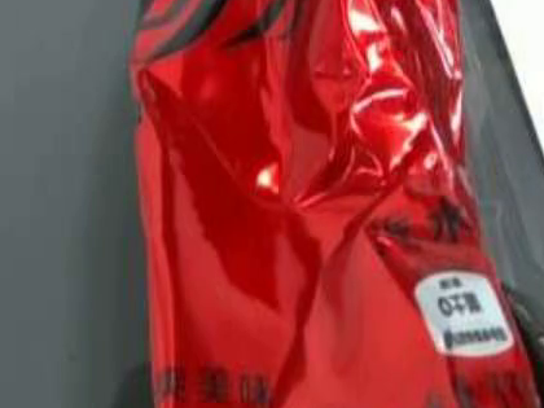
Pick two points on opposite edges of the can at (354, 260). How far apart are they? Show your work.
Real span ≈ 5.3 cm
Opposite edges: (148, 277), (485, 250)
Span in the image = √((485 − 148)² + (277 − 250)²) = 338 px
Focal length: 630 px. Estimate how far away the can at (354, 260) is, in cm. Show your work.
Depth = focal length × real span / span in the image = 630 × 5.3 / 338 = 9.9 cm
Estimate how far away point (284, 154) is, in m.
0.107
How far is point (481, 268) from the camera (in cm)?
9.4
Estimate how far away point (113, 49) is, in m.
0.196
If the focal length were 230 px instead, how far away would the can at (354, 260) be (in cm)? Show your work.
Depth = focal length × real span / span in the image = 230 × 5.3 / 338 = 3.6 cm
